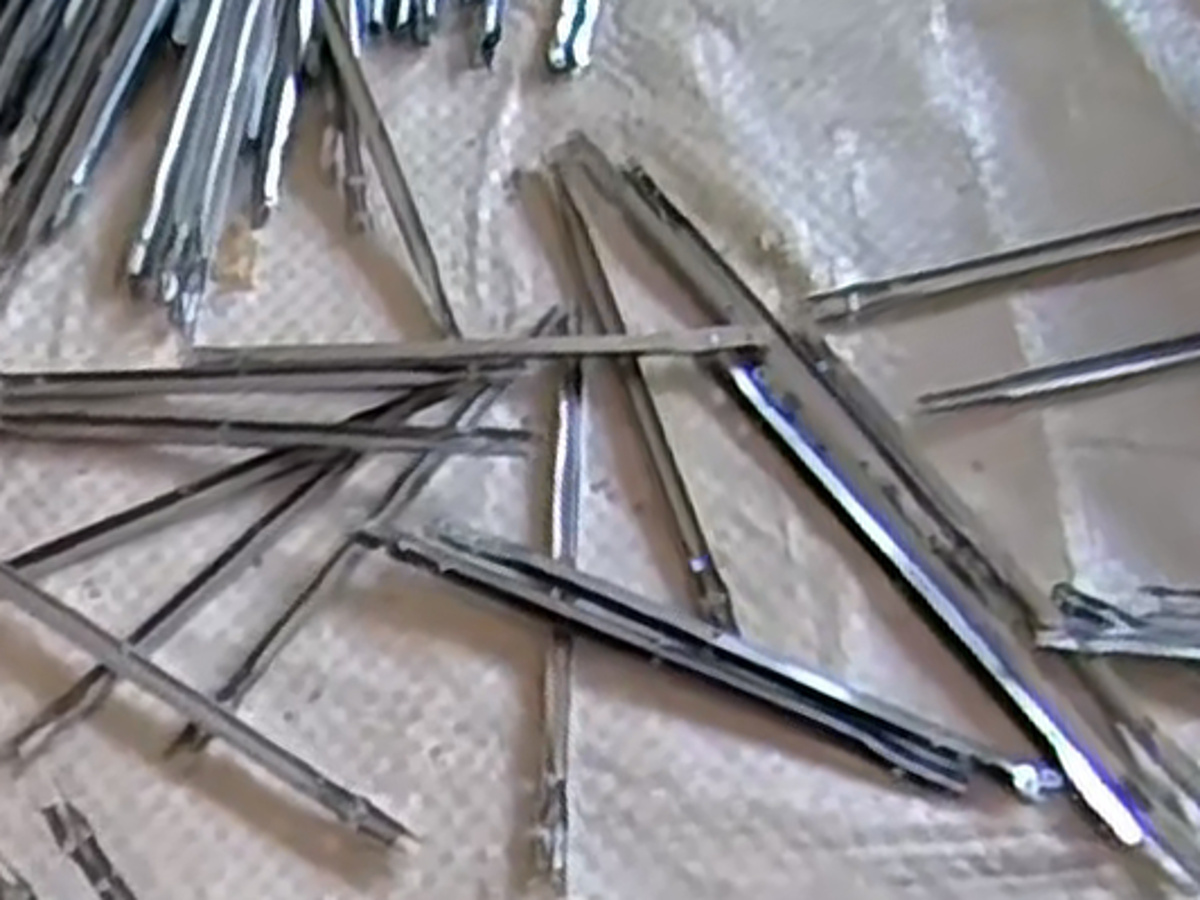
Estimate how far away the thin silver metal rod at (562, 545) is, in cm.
33.7
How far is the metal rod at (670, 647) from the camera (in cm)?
32.5
